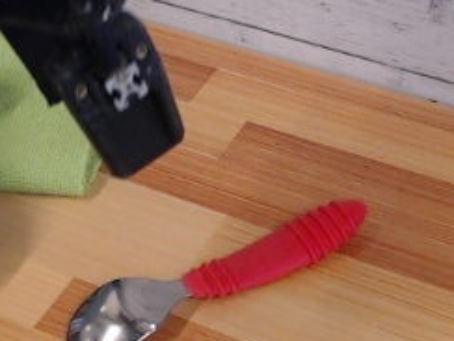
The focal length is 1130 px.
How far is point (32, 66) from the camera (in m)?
0.377
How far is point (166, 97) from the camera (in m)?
0.326
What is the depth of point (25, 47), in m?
0.372
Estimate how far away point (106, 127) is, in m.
0.331
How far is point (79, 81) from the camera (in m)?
0.307
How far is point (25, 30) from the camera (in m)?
0.369
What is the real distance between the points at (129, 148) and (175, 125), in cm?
1.6
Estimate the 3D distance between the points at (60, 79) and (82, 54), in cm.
0.9
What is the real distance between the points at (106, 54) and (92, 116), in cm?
2.2
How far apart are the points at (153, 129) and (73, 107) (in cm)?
3.3
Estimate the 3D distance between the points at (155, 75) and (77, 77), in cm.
2.4
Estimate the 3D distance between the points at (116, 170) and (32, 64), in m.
0.063
